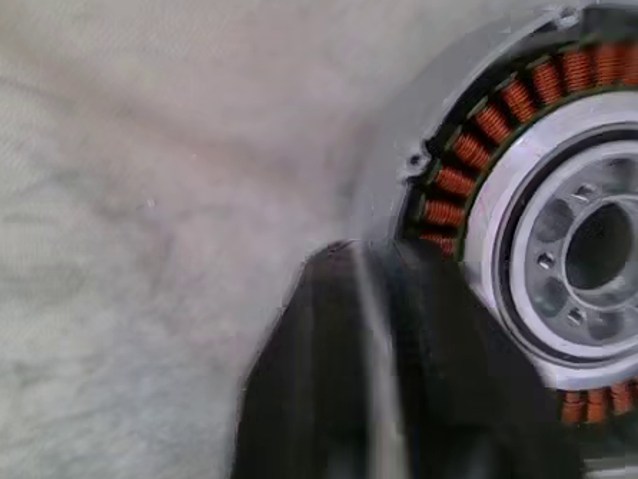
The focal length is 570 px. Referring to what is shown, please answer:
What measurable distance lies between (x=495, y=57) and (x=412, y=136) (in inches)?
0.79

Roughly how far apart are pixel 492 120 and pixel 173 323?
7.3 centimetres

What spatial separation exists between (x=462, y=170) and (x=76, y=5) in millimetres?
74

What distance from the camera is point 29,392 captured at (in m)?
0.112

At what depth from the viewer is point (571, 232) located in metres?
0.106

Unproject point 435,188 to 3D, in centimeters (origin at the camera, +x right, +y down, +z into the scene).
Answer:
(2.1, -0.9, 9.9)

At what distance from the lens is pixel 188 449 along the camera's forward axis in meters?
0.122

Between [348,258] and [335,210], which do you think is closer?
[348,258]

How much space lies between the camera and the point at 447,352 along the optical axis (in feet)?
0.218

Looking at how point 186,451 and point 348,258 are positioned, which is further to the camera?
point 186,451

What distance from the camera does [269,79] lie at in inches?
4.26

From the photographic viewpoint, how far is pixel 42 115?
10.0 cm

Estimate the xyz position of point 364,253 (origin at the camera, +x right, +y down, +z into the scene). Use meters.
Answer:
(0.007, 0.002, 0.091)

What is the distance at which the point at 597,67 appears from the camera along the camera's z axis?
0.321 ft

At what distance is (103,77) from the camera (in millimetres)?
101

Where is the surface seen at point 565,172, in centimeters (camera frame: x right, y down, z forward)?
(4.6, -1.2, 10.3)

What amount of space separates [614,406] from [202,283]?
90mm

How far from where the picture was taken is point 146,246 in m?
0.110

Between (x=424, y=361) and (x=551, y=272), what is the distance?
53 mm

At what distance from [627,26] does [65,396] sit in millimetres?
130
